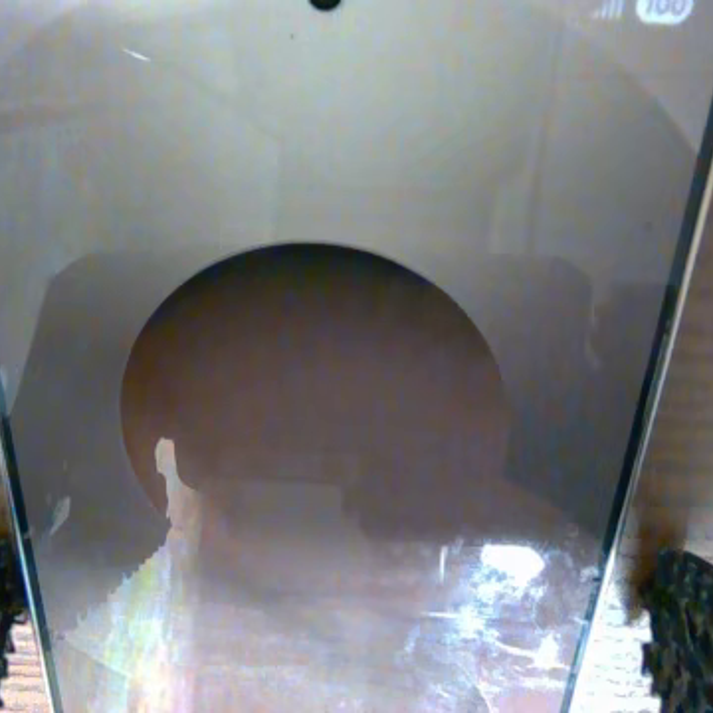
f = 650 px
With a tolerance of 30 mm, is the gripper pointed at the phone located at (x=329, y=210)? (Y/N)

N

